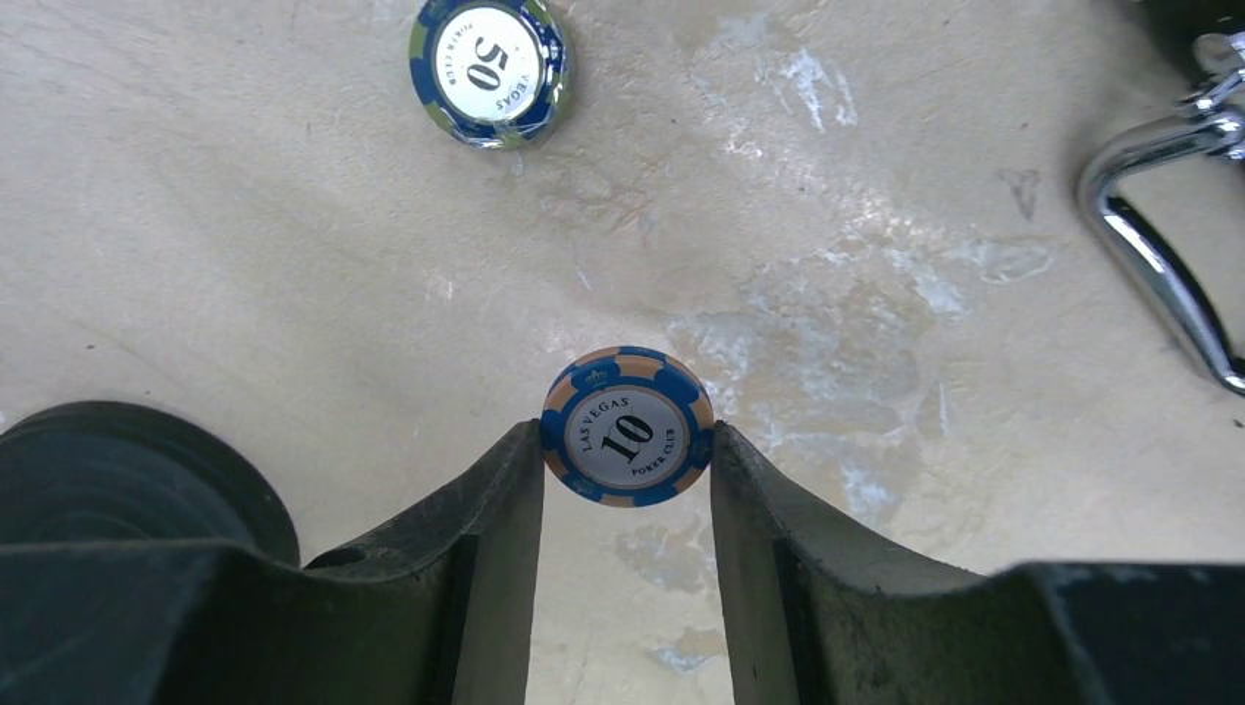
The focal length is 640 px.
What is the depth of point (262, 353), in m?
0.20
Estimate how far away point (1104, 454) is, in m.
0.21
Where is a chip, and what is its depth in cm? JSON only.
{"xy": [629, 410], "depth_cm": 13.8}
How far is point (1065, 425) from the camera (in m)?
0.21
